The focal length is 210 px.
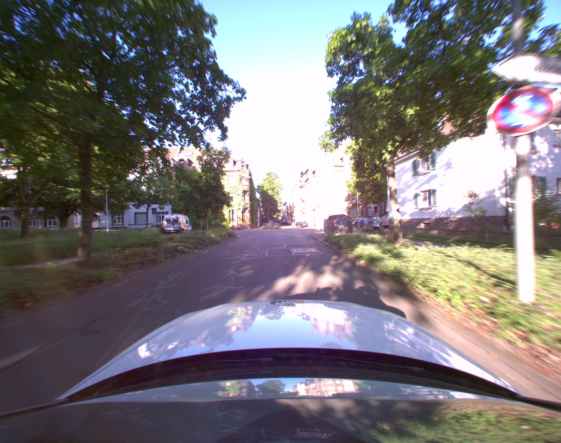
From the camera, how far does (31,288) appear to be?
402 centimetres

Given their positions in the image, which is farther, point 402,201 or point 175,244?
point 402,201

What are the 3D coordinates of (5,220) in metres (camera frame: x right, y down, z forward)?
(-48.88, 0.12, 36.84)

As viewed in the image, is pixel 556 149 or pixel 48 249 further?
pixel 556 149

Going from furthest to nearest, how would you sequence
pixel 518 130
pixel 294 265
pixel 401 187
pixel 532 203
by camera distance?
1. pixel 401 187
2. pixel 532 203
3. pixel 294 265
4. pixel 518 130

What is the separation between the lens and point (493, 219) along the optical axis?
1197cm

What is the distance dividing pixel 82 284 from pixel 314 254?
7655mm

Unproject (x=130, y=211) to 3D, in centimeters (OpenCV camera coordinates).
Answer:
(-2824, -164, 3860)

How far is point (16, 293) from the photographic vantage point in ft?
12.6

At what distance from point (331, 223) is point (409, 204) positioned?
8357 millimetres

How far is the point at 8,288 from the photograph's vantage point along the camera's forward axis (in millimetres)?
3655

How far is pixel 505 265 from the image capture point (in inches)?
142

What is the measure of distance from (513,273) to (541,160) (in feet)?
49.5

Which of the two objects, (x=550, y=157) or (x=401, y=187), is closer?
(x=550, y=157)

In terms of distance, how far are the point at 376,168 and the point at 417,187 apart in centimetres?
1029

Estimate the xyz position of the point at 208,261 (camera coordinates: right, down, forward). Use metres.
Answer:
(-3.09, 1.65, 8.58)

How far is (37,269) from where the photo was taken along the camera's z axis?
183 inches

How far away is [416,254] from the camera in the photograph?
17.3ft

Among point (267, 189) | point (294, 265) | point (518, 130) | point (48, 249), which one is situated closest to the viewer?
point (518, 130)

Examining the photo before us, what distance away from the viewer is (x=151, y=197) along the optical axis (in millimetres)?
29312

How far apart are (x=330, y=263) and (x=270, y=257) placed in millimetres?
2834

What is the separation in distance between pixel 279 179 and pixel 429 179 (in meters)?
50.7

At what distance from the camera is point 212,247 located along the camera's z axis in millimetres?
13066
